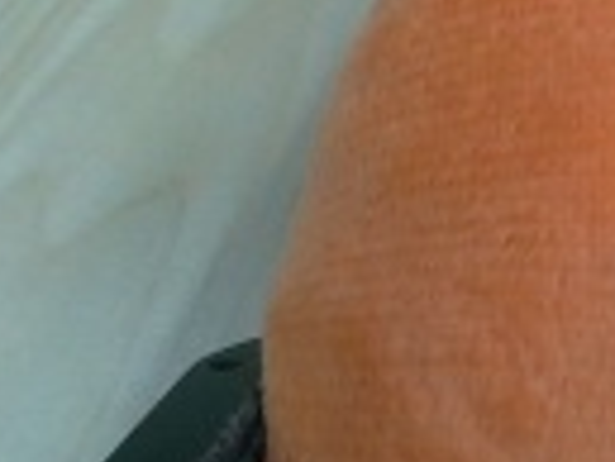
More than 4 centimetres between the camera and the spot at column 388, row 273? yes
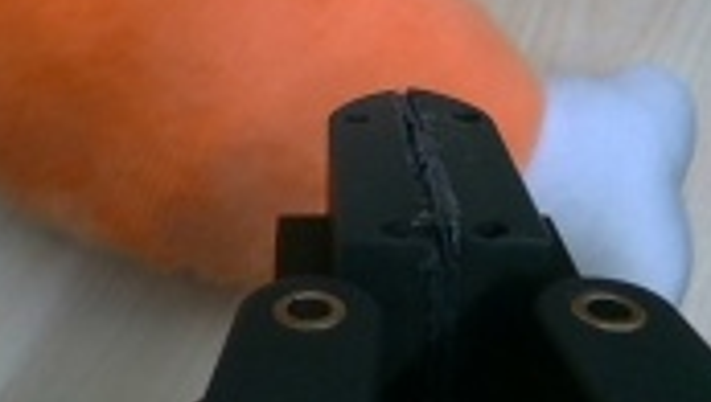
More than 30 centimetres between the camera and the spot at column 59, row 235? no
